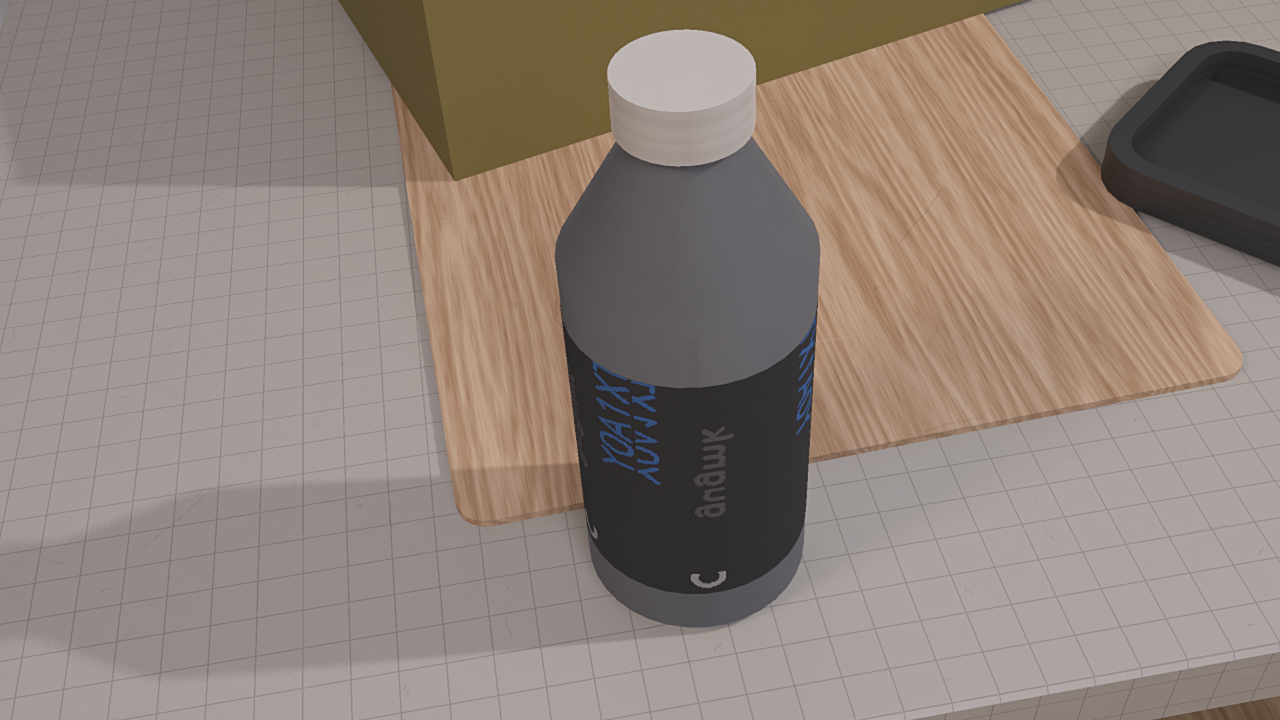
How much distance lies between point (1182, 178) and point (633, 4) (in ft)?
0.651

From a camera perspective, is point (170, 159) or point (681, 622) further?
point (170, 159)

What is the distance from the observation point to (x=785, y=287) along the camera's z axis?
29.4cm

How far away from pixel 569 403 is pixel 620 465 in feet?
0.328

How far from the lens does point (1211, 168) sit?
48.7 cm

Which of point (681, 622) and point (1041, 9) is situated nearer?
point (681, 622)

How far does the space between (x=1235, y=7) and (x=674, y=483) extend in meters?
0.386

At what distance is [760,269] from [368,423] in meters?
0.179

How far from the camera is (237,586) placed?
1.260ft

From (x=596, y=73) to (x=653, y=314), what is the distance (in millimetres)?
236

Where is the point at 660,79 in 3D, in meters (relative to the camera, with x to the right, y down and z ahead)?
(0.004, -0.056, 0.276)

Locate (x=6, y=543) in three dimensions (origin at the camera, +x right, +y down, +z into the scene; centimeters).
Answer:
(-18.3, 5.3, 39.9)

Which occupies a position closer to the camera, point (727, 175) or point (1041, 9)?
point (727, 175)

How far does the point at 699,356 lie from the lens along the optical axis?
0.293 metres

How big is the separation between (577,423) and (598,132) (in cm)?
21.1

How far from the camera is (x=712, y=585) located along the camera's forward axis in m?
0.351

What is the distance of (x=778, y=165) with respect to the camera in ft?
1.657

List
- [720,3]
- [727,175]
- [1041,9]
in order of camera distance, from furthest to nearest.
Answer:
1. [1041,9]
2. [720,3]
3. [727,175]

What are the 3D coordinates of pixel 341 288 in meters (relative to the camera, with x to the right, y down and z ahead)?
(-0.102, -0.024, 0.472)

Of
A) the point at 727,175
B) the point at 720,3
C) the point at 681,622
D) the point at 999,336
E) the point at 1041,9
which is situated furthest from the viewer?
the point at 1041,9

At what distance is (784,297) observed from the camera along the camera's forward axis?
29.4 centimetres

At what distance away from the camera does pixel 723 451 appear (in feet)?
1.036

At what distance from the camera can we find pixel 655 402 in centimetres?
30.5
